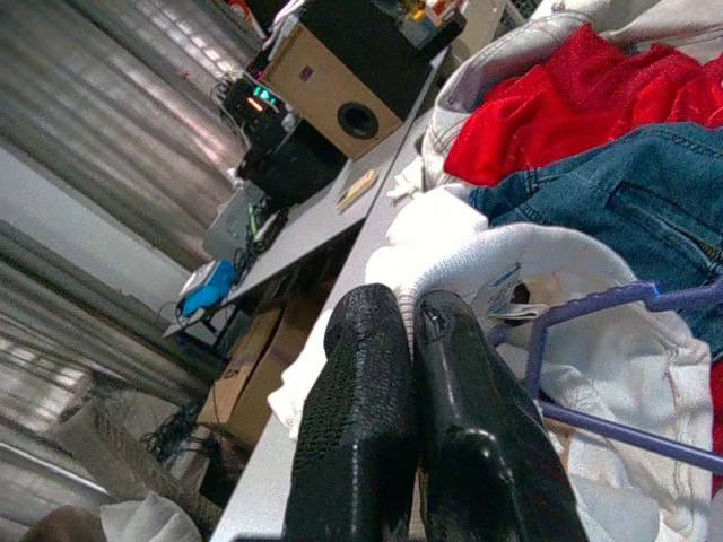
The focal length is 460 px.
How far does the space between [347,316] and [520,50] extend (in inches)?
17.48

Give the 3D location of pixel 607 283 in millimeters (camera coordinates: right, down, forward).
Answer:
(110, 6, 210)

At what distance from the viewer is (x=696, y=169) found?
0.247 m

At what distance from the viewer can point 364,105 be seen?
109.2 cm

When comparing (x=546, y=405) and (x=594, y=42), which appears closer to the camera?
(x=546, y=405)

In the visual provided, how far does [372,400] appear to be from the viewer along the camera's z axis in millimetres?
62

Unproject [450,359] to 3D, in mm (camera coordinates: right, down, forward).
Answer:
(13, 13, 68)

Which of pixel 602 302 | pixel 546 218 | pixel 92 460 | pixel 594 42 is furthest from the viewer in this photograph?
pixel 92 460

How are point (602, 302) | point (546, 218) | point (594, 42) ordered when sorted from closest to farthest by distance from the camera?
point (602, 302) < point (546, 218) < point (594, 42)

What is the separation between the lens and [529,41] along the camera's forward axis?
1.432 feet

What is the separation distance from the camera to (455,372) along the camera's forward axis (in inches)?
2.59

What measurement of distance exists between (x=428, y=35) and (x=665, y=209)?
3.709 ft

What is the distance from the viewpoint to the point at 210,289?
4.730 ft

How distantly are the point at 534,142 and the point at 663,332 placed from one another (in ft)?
0.666

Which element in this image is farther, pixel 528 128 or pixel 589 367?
pixel 528 128

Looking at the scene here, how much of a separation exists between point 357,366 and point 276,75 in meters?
1.174

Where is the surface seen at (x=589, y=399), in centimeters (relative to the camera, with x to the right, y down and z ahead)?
(11.1, 6.4, 22.8)

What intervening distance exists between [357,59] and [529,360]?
0.976 meters

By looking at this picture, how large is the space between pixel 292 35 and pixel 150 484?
1135mm

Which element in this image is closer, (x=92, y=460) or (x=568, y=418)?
(x=568, y=418)

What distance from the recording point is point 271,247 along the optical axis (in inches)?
54.72

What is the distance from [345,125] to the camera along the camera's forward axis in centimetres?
116.2

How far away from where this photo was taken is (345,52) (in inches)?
40.46
